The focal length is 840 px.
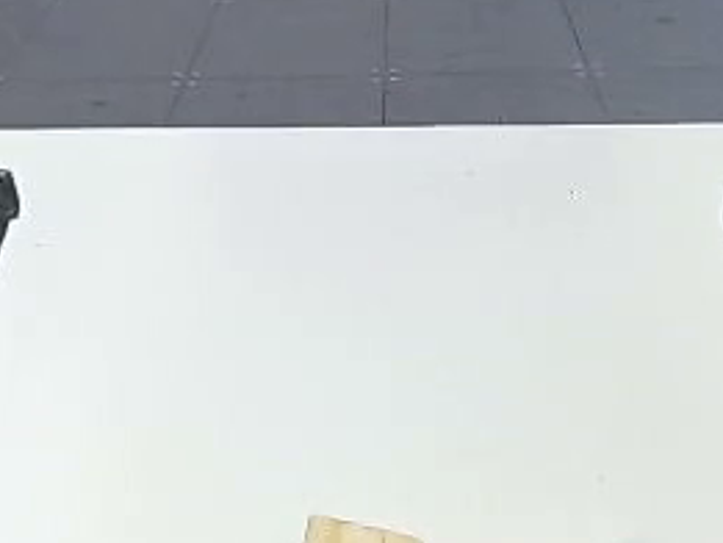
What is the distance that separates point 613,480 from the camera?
0.29m

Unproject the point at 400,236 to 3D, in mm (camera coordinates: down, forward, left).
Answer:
(-17, 394, -18)

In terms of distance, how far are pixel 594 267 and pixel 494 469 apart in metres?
0.11

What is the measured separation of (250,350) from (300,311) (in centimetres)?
2.8

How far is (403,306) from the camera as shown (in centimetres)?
36.0

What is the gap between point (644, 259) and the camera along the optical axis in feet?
1.22

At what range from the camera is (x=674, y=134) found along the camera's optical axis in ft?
1.44

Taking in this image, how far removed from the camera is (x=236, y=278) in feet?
1.24

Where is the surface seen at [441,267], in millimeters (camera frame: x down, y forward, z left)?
(-2, 376, -36)

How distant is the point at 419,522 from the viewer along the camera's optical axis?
28.8 cm

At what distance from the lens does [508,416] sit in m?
0.32

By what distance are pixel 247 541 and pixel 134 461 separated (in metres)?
0.06

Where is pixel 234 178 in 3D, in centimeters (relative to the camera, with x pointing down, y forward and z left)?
(-4.9, 43.4, 6.6)

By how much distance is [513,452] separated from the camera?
0.30 meters

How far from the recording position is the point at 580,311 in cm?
35.3
